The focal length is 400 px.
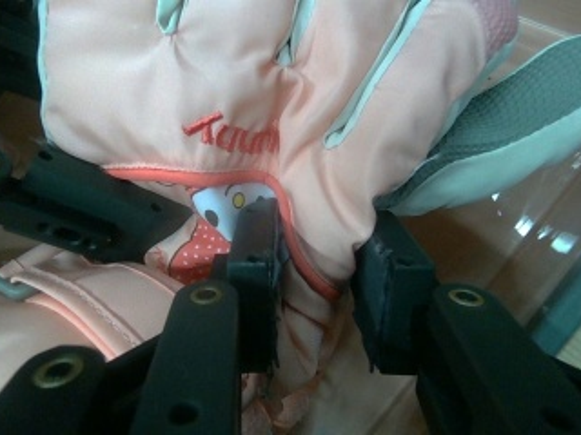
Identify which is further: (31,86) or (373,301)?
(31,86)

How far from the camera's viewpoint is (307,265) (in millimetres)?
88

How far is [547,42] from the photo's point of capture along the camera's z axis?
0.566 feet

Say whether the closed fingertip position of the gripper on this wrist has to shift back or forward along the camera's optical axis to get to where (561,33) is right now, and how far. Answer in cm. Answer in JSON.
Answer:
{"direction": "forward", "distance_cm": 5.9}

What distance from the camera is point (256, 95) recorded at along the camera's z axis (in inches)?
3.37

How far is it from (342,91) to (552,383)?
2.34 inches

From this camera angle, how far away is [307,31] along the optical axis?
0.082 m

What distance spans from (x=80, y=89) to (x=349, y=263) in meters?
0.072

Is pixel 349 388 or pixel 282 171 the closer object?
pixel 282 171

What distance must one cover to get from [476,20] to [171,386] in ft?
0.264

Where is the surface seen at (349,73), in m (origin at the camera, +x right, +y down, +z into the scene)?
(0.012, -0.029, 0.079)

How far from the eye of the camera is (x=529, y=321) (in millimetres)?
146

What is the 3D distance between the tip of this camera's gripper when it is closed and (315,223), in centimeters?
2.7

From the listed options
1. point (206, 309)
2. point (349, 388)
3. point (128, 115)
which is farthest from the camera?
point (349, 388)

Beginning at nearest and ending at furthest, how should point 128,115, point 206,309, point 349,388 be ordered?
point 206,309 → point 128,115 → point 349,388

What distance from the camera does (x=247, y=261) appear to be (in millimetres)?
70

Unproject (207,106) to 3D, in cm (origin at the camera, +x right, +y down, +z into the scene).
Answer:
(-1.8, -2.4, 8.5)

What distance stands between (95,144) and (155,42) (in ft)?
0.089

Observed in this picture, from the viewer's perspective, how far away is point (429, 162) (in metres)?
0.090

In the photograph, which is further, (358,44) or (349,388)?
(349,388)

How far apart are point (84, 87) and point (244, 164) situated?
0.130 feet

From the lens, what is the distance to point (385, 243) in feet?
0.264

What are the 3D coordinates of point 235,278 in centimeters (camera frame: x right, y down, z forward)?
(-1.0, 1.1, 7.0)

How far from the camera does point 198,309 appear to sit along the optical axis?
6.2 centimetres

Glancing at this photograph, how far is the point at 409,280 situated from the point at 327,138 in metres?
0.034

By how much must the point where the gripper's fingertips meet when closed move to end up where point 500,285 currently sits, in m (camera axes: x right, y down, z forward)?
(0.075, 0.019, 0.039)

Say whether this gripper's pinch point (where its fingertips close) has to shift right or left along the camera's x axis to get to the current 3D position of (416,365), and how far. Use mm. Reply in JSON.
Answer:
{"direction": "right", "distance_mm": 20}
